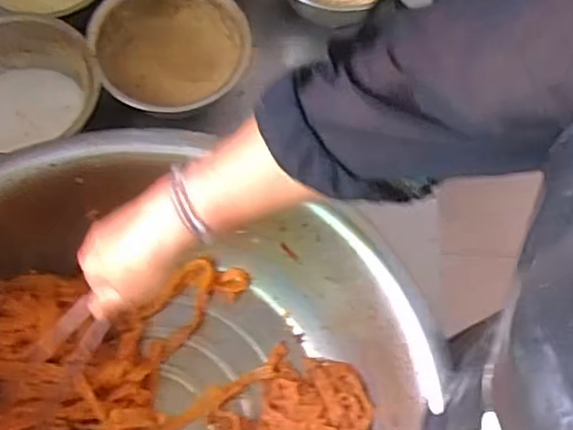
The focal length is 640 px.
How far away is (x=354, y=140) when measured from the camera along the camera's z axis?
1.282ft

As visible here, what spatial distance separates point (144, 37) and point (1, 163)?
29.2cm

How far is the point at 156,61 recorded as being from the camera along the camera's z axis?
787 mm

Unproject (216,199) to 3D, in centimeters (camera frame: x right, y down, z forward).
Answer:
(-4.8, -1.1, 43.6)

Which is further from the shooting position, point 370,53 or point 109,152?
point 109,152

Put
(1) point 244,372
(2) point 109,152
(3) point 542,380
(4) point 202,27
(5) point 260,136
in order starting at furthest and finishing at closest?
(4) point 202,27 > (1) point 244,372 > (2) point 109,152 > (5) point 260,136 > (3) point 542,380

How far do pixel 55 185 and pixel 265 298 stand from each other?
0.859 ft

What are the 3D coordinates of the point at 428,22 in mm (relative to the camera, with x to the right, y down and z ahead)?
(78, -106, 363)

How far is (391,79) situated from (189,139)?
0.962 ft

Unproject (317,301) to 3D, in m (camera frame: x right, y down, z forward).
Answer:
(0.033, 0.094, 0.698)

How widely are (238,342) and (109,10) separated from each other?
41.7cm

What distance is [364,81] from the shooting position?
0.382 meters

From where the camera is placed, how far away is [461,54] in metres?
0.337

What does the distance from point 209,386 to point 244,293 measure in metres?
0.111

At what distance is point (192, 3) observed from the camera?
0.805 meters

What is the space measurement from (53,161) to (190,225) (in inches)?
8.92

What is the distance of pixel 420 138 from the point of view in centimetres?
36.4

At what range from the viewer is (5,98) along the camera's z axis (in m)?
0.770

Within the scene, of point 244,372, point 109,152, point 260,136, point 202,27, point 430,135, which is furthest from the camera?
point 202,27

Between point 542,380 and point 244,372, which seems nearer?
point 542,380

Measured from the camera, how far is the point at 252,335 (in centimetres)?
71.9

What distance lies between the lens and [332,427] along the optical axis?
25.07 inches

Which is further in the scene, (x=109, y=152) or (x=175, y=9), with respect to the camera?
(x=175, y=9)
